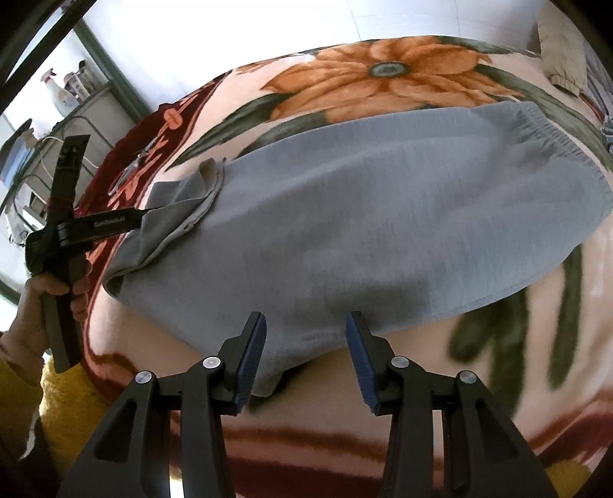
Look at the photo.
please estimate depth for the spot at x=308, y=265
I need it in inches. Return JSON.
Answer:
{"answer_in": 5.6}
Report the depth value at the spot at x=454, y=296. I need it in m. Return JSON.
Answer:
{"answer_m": 0.105}
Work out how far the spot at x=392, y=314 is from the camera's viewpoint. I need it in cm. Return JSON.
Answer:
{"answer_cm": 11.5}
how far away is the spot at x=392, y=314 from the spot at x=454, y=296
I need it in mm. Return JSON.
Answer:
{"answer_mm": 36}
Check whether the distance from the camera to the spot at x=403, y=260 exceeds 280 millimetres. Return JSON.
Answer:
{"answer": false}
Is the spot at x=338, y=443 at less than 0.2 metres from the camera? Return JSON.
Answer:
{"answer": true}
